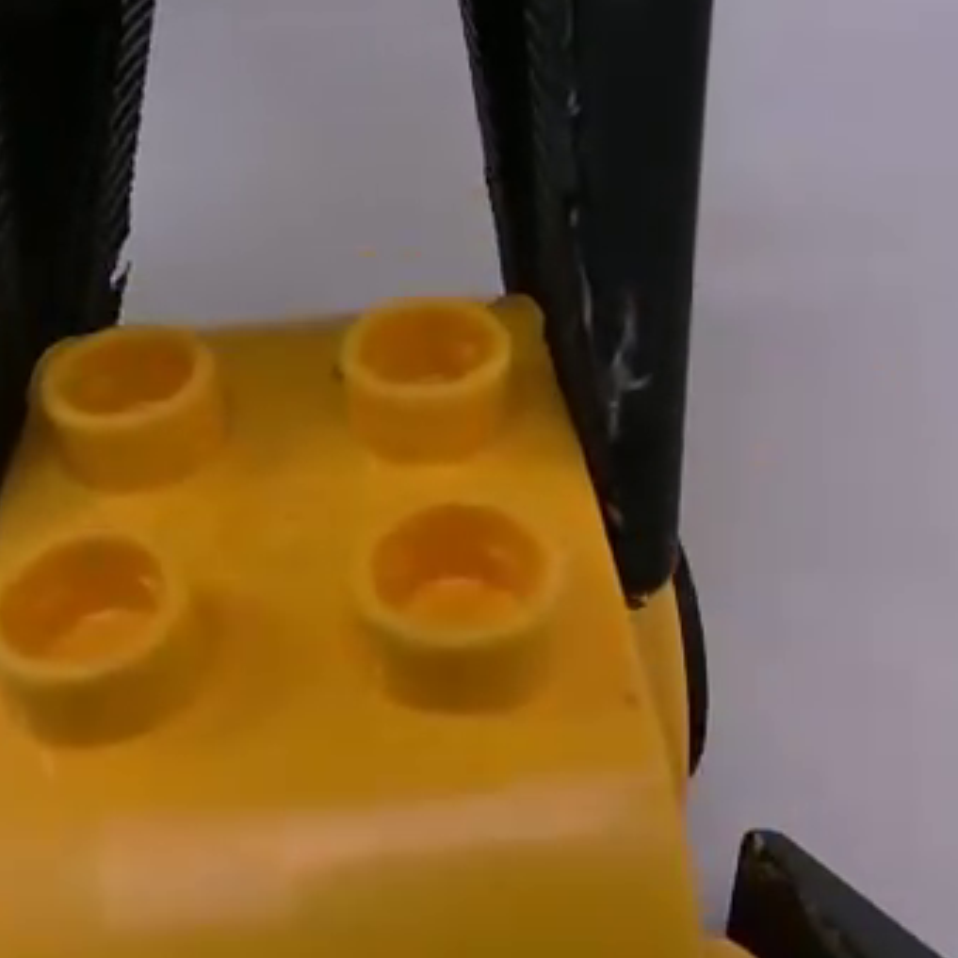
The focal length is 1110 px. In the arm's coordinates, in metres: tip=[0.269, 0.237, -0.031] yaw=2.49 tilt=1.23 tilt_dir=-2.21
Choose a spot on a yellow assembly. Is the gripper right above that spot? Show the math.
Yellow assembly: pixel (289, 823)
Where the gripper would land: (387, 902)
Gap right in the picture ≈ -0.003 m
Gap up in the picture ≈ -0.015 m, after correcting for the viewing angle (in raw pixels, the point is above the landing spot)
Picture right, in the arm's axes = (cos(yaw), sin(yaw)) = (cos(2.49), sin(2.49)) = (-0.795, 0.606)
Picture up, in the arm's axes = (-sin(yaw), cos(yaw)) = (-0.606, -0.795)
Move = gap right × picture right + gap up × picture up = -0.003 × (-0.795, 0.606) + (-0.015) × (-0.606, -0.795) = (0.011, 0.010) m
Goal = tip + move = (0.269, 0.237) + (0.011, 0.010) = (0.280, 0.247) m
Distance to move = √(0.011² + 0.010²) = 0.015 m
Lined up (within 0.02 m)? 0.015 < 0.02, so yes
